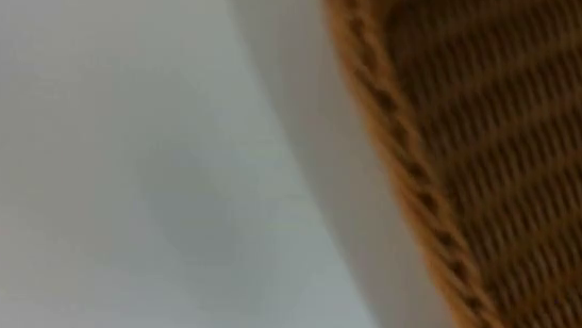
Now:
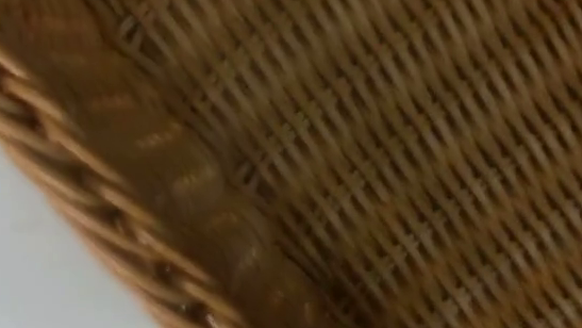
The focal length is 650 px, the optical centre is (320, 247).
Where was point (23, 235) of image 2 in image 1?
[292, 204]
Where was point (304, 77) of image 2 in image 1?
[500, 139]
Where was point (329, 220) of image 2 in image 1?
[496, 239]
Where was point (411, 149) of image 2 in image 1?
[558, 203]
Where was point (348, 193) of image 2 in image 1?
[512, 223]
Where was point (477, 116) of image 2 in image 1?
out of view
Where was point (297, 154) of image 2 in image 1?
[485, 190]
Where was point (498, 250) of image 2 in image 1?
out of view
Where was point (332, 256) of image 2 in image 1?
[493, 263]
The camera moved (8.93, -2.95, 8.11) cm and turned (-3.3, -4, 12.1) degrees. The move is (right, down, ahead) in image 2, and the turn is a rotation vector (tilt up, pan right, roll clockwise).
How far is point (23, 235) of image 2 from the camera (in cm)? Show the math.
Match in image 1: (292, 204)
Lens distortion: small
With the camera's turn undone = (292, 204) rotated by (3.3, 4, -12.1) degrees = (325, 169)
Parallax in x = 325 - 23 = 302 px
Pixels from centre = 325 - 320 = 5 px
Depth = (focal length × move right - pixels from centre × move ahead) / parallax = (650 × 8.93 - 5 × 8.11) / 302 = (5804.5 - 40.55) / 302 = 5763.95 / 302 = 19.1 cm
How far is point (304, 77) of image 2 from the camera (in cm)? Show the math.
Match in image 1: (500, 139)
Lens distortion: small
With the camera's turn undone = (500, 139) rotated by (3.3, 4, -12.1) degrees = (520, 56)
Parallax in x = 520 - 304 = 216 px
Pixels from centre = 520 - 320 = 200 px
Depth = (focal length × move right - pixels from centre × move ahead) / parallax = (650 × 8.93 - 200 × 8.11) / 216 = (5804.5 - 1622) / 216 = 4182.5 / 216 = 19.4 cm
